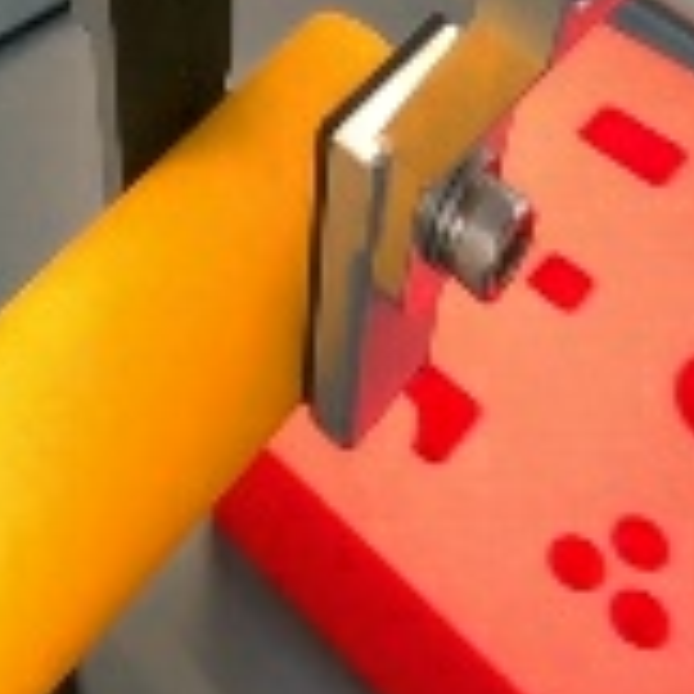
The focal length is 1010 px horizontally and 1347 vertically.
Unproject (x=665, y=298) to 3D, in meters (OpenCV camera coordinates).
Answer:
(0.106, -0.011, 0.357)

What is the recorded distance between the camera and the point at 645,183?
1.364 feet

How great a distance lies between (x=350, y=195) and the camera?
122 millimetres

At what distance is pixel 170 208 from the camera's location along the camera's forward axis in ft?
0.476

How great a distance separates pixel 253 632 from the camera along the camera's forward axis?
328mm

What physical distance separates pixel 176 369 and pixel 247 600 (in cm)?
20.8

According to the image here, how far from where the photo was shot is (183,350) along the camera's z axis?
137mm

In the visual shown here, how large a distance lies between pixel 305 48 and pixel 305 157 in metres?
0.020

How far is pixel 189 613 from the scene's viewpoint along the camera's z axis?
0.329 metres

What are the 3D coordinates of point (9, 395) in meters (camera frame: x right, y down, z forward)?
(-0.045, 0.005, 0.129)

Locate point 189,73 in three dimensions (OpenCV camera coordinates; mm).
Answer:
(-25, -31, 156)

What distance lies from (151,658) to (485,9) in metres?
0.237

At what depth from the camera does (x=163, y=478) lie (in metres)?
0.135

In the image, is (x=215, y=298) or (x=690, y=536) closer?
(x=215, y=298)

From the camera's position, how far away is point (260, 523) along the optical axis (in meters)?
0.328

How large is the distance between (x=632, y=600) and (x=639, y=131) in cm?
17.1

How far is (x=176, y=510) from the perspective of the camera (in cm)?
13.9

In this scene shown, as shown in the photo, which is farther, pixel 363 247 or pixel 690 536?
pixel 690 536

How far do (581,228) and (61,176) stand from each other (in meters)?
0.225

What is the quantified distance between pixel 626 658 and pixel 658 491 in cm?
4.8
